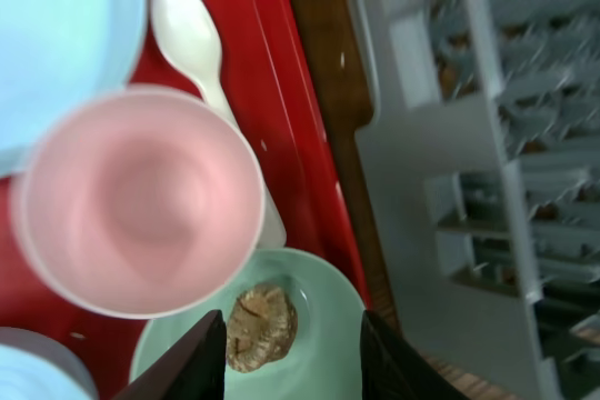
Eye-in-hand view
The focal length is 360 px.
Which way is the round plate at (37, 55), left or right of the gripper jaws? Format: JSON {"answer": "left"}
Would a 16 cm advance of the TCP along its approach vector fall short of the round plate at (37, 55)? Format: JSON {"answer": false}
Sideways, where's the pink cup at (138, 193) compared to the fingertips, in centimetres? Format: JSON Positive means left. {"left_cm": 8.1}
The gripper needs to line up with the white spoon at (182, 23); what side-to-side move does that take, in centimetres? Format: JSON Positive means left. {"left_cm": 5.9}
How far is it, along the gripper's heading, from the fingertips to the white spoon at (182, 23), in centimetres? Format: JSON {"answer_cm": 13.9}
